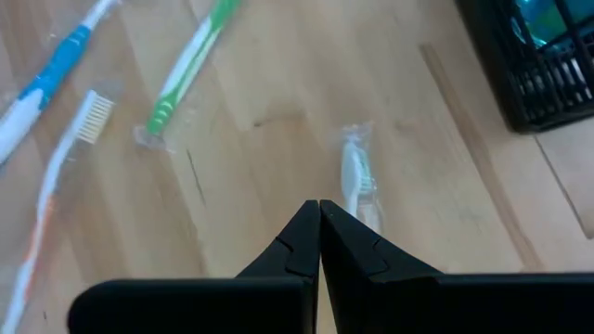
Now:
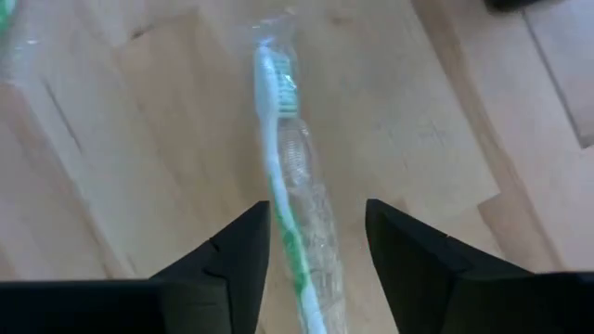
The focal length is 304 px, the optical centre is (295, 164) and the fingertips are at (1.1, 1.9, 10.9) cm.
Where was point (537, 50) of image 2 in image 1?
[547, 163]
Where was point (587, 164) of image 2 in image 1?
[590, 251]
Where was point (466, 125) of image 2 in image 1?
[495, 213]
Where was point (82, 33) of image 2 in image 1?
[220, 120]
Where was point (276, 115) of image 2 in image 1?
[357, 193]
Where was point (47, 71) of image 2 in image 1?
[191, 143]
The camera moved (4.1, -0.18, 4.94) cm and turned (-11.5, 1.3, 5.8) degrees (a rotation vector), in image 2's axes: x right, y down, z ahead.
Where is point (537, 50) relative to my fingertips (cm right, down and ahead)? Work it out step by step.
Match in image 1: (547, 163)
Lens distortion: small
With the camera's turn undone = (547, 163) rotated by (11.5, -1.3, -5.8) degrees = (538, 76)
Disparity in y = 76 − 50 = 26 px
Pixels from centre = 76 − 164 = -88 px
Depth = (focal length × move down − pixels from centre × move ahead) ÷ disparity = (304 × (-0.18) − (-88) × 4.94) ÷ 26 = (-54.72 − (-434.72)) ÷ 26 = 380 ÷ 26 = 14.6 cm
Right of the camera ≈ 11.8 cm
Down from the camera ≈ -5.6 cm
Offset = (right, down, depth) − fingertips = (11.8, -5.6, 14.6) − (1.1, 1.9, 10.9) = (10.7, -7.5, 3.7) cm
Would closing now pinch that exact spot? no
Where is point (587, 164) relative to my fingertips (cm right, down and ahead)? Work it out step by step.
Match in image 1: (590, 251)
Lens distortion: small, but the shift is too small to rely on once the turn is undone
Depth ≈ 15.0 cm
Right of the camera ≈ 14.6 cm
Down from the camera ≈ 0.0 cm
Offset = (right, down, depth) − fingertips = (14.6, 0.0, 15.0) − (1.1, 1.9, 10.9) = (13.5, -1.9, 4.1) cm
Would closing now pinch that exact spot? no
